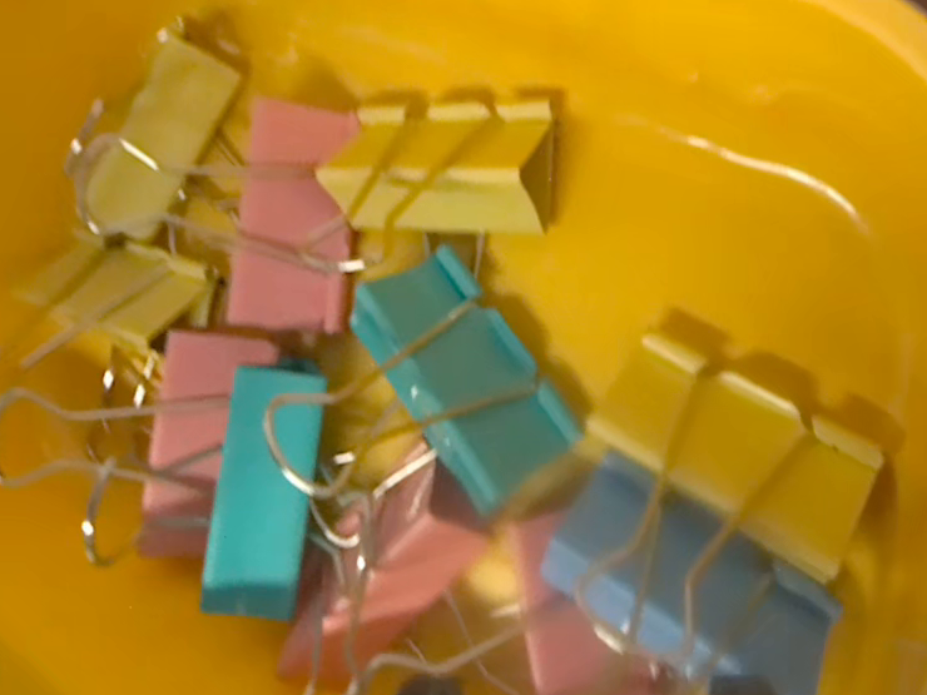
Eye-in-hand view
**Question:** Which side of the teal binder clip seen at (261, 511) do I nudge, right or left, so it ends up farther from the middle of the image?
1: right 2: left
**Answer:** 1

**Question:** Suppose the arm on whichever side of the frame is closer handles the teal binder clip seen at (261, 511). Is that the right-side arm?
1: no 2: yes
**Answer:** 1

